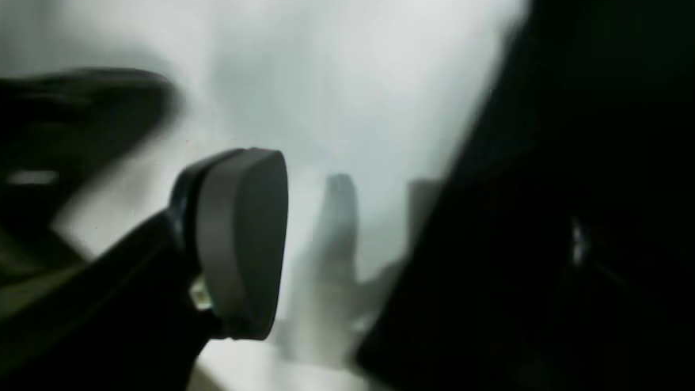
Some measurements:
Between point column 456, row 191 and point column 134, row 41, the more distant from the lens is point column 134, row 41.
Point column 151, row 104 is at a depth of 222 millimeters.
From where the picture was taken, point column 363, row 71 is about 177 millimeters away.
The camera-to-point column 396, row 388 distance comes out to 178 millimeters.
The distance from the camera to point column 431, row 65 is 163 millimeters.
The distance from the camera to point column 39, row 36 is 281 millimeters.
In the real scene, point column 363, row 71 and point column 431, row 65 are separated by 29 millimeters, point to point.
